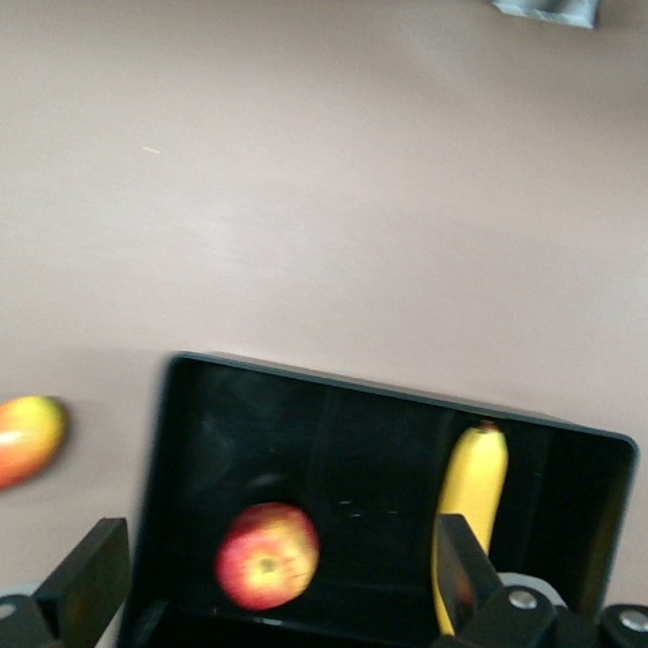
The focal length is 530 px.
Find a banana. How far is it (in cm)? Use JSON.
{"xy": [474, 492], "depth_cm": 39.6}
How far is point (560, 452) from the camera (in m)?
0.42
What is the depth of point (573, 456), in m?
0.41
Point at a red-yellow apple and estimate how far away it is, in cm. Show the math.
Position in the image: (267, 554)
Edges: (225, 536), (311, 578)
Size in the image = sqrt((311 - 225)^2 + (578 - 536)^2) = 96 px
Actual size ≈ 7.1 cm
Distance from the camera = focal length * actual size / size in the image = 530 * 7.1 / 96 = 39.2 cm
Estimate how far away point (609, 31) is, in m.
0.43
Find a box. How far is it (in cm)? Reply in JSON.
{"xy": [396, 394], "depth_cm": 36.9}
